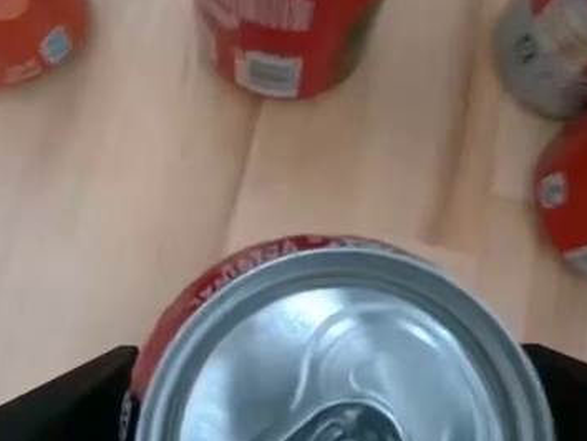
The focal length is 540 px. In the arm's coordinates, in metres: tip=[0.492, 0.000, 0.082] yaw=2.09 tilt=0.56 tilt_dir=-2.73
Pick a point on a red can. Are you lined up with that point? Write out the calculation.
Red can: at (335, 410)
Going straight down, the gripper lands at: (334, 365)
Error right in the image: about -0.004 m
Error up in the image: about -0.008 m
Image right, in the arm's axes = (cos(yaw), sin(yaw)) = (cos(2.09), sin(2.09)) = (-0.496, 0.868)
Image up, in the arm's axes = (-sin(yaw), cos(yaw)) = (-0.868, -0.496)
Move = error right * image right + error up * image up = -0.004 * (-0.496, 0.868) + (-0.008) * (-0.868, -0.496) = (0.009, 0.000) m
Goal = tip + move = (0.492, 0.000) + (0.009, 0.000) = (0.501, 0.000) m
Length of the move = sqrt(0.009^2 + 0.000^2) = 0.009 m
Lined up (within 0.02 m)? 0.009 < 0.02, so yes
